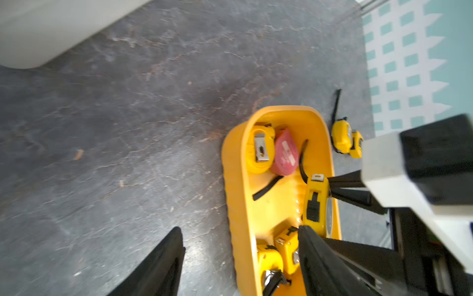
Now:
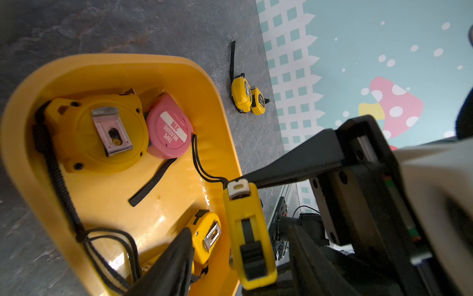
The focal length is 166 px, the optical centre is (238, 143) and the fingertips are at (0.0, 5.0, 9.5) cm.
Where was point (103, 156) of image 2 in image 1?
[254, 161]
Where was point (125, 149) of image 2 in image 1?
[264, 160]
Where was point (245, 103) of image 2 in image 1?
[345, 144]
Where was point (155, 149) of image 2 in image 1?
[275, 165]
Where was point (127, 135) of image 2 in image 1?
[266, 152]
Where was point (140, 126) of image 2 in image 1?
[272, 148]
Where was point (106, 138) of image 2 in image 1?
[258, 151]
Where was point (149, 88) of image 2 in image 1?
[280, 124]
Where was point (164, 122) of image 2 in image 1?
[283, 148]
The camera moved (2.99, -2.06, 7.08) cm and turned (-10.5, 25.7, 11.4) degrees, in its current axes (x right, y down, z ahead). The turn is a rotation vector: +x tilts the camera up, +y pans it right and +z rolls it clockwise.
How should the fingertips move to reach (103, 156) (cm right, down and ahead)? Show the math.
In image 1: (254, 161)
Lens distortion: small
With the camera's turn undone = (254, 161) rotated by (10.5, -25.7, -11.4) degrees = (178, 134)
Shift in x = 178 − 103 = 75 px
Pixels from centre = 178 − 238 = -60 px
Depth = (focal length × move right − pixels from centre × move ahead) / shift = (166 × 2.99 − (-60) × 7.08) / 75 = (496.34 − (-424.8)) / 75 = 921.14 / 75 = 12.3 cm
Right of the camera = (x − centre x) × depth / focal length = (103 − 238) × 12.3 / 166 = -10.0 cm
Down from the camera = (y − centre y) × depth / focal length = (156 − 143) × 12.3 / 166 = 1.0 cm
From the fingertips = (right, down, depth) − fingertips = (-10.0, 1.0, 12.3) − (0.0, 5.0, 9.5) = (-10.0, -4.0, 2.8) cm
Between the fingers? no
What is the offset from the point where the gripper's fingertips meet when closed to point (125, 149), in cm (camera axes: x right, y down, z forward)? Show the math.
In image 1: (264, 160)
Lens distortion: small
With the camera's turn undone = (264, 160) rotated by (10.5, -25.7, -11.4) degrees = (188, 131)
Shift in x = 188 − 125 = 63 px
Pixels from centre = 188 − 238 = -50 px
Depth = (focal length × move right − pixels from centre × move ahead) / shift = (166 × 2.99 − (-50) × 7.08) / 63 = (496.34 − (-354)) / 63 = 850.34 / 63 = 13.5 cm
Right of the camera = (x − centre x) × depth / focal length = (125 − 238) × 13.5 / 166 = -9.2 cm
Down from the camera = (y − centre y) × depth / focal length = (149 − 143) × 13.5 / 166 = 0.5 cm
From the fingertips = (right, down, depth) − fingertips = (-9.2, 0.5, 13.5) − (0.0, 5.0, 9.5) = (-9.2, -4.5, 4.0) cm
Between the fingers? no
